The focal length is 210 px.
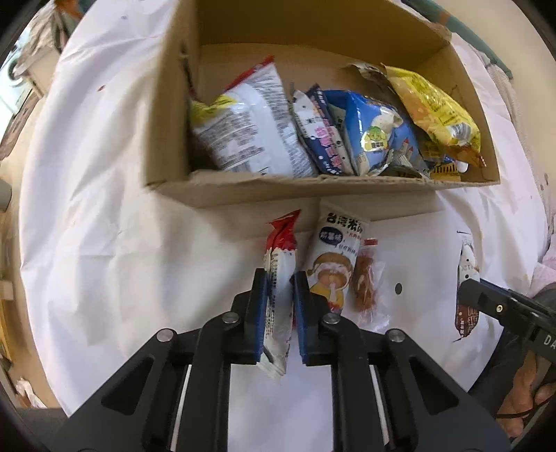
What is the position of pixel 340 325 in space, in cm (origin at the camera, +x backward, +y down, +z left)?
(-7.3, 3.9, -2.3)

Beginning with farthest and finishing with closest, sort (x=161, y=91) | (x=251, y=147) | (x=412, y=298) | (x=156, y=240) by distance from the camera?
1. (x=412, y=298)
2. (x=156, y=240)
3. (x=251, y=147)
4. (x=161, y=91)

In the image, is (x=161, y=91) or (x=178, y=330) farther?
(x=178, y=330)

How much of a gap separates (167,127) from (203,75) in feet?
0.42

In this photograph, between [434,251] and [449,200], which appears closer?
[434,251]

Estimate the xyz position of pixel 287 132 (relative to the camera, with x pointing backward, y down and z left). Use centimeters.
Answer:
(-12.9, -5.8, -0.6)

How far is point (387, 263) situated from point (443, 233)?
94 millimetres

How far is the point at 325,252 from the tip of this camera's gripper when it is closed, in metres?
0.04

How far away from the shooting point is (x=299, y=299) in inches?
3.58

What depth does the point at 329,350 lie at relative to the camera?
0.07 metres

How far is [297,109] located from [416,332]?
8.60 inches

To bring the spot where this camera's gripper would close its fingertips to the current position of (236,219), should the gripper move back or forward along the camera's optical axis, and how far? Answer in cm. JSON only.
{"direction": "forward", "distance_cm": 2.2}

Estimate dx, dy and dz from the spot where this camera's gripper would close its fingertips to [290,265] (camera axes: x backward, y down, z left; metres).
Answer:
(0.013, -0.011, -0.007)

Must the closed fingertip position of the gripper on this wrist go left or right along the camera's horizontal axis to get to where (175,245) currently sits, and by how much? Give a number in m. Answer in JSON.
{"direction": "left", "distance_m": 0.073}

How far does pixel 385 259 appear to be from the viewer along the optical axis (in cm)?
16.6

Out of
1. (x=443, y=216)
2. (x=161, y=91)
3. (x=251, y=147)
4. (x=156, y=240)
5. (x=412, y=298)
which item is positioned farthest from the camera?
(x=443, y=216)

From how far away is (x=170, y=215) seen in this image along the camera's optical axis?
14.2cm

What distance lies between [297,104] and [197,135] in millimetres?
76

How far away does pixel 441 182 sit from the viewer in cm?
9.0

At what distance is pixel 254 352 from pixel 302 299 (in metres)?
0.03

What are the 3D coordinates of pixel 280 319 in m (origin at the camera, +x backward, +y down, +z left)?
(-0.106, 0.051, -0.001)

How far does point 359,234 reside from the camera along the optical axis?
151mm

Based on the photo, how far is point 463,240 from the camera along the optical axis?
18.9 centimetres

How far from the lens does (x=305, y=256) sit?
15.2cm

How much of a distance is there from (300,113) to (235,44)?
0.12 m

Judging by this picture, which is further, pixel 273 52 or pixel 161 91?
pixel 273 52

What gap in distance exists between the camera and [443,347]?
148 millimetres
